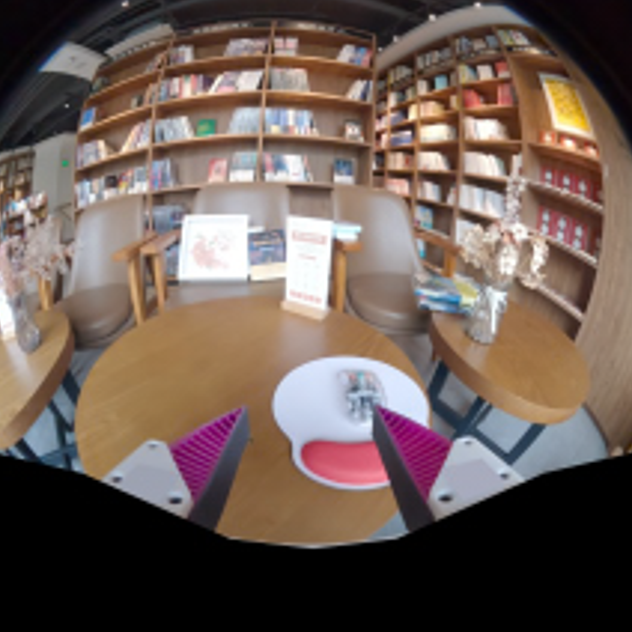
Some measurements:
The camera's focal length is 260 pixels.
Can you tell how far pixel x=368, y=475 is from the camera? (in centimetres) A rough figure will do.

25 cm.

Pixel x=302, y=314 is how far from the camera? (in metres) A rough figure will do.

0.61 m.

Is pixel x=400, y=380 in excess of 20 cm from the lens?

Yes.

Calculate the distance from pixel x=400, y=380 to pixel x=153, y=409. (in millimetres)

401 mm.

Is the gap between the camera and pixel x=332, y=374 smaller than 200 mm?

No.

